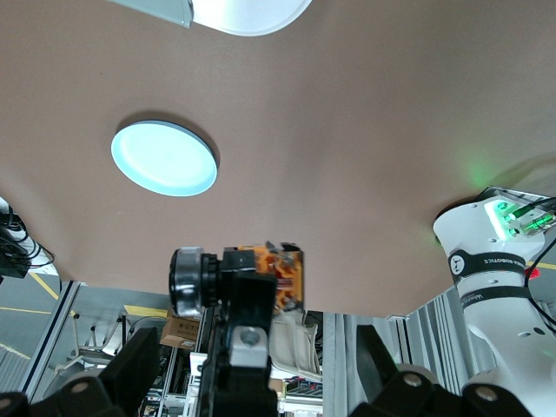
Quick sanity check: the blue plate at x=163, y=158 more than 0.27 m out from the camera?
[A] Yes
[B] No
A
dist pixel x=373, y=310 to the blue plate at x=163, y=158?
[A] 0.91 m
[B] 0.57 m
A
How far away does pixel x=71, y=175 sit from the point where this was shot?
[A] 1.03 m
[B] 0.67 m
B
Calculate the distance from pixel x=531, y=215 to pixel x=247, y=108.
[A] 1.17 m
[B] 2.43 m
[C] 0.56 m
C
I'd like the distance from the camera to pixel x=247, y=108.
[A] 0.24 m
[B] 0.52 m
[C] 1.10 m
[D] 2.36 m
B
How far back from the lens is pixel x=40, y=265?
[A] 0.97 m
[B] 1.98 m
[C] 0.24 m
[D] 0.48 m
A
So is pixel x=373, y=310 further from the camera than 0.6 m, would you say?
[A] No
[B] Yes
B
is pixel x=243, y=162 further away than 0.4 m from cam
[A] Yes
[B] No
A
